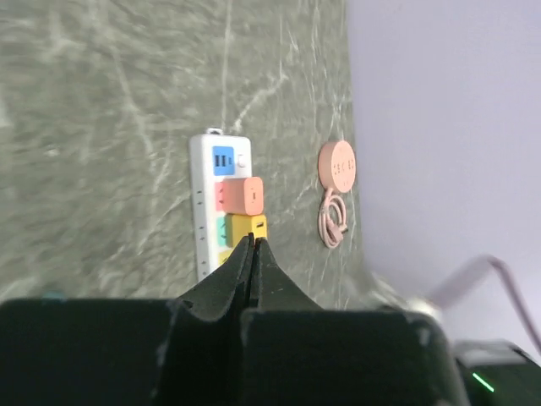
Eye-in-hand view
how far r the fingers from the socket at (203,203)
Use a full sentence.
Measured from the fingertips, the socket at (203,203) is 246 millimetres away.
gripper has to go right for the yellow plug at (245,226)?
no
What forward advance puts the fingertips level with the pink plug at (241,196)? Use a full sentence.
The fingertips would draw even with the pink plug at (241,196) after a forward move of 161 millimetres.
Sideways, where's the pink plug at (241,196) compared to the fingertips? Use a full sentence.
The left/right displacement of the pink plug at (241,196) relative to the tool tip is 27 millimetres to the left.
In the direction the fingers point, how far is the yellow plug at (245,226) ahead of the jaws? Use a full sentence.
The approach depth from the fingertips to the yellow plug at (245,226) is about 141 millimetres.
